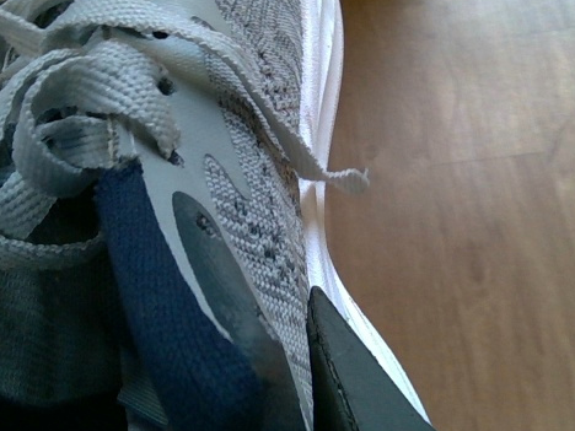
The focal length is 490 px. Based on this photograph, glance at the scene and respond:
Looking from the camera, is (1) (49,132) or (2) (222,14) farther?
(2) (222,14)

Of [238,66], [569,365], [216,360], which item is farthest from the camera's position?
[569,365]

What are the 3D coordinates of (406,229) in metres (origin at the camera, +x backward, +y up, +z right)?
(-0.516, -0.014, 0.122)

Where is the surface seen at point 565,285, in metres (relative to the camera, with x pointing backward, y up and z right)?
(-0.480, -0.066, 0.262)

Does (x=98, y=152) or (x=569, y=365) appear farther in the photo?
(x=569, y=365)

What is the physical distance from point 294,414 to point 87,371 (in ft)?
0.160

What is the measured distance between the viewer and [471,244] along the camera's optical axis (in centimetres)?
50.3

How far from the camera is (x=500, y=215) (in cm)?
50.6

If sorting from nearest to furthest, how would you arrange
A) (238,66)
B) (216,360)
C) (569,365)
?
(216,360), (238,66), (569,365)

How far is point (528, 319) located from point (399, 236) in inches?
5.51

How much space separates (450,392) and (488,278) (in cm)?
11.5

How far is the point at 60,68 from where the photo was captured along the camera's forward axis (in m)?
0.067

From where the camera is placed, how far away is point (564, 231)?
49.3 cm

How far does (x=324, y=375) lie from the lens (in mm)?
76

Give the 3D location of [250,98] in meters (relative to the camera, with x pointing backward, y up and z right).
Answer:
(-0.089, 0.021, -0.007)

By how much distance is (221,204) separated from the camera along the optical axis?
76mm

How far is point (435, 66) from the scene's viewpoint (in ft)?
1.835

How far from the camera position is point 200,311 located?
0.205 ft

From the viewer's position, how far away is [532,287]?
19.05 inches

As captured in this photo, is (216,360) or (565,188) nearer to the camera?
(216,360)

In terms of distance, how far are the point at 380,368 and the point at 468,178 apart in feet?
1.581

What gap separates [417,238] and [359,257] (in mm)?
62

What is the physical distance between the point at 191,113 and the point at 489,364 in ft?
1.537
